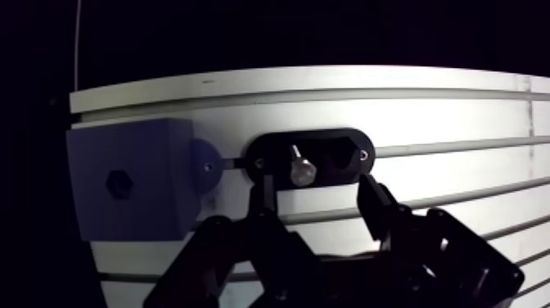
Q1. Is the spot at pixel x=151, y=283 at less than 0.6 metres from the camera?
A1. yes

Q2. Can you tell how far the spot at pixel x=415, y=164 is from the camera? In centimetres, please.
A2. 25.5 centimetres

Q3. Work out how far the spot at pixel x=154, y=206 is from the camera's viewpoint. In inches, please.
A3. 7.2 inches

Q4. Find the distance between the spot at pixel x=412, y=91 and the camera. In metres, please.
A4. 0.253 metres

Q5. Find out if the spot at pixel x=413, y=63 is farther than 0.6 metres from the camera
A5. no

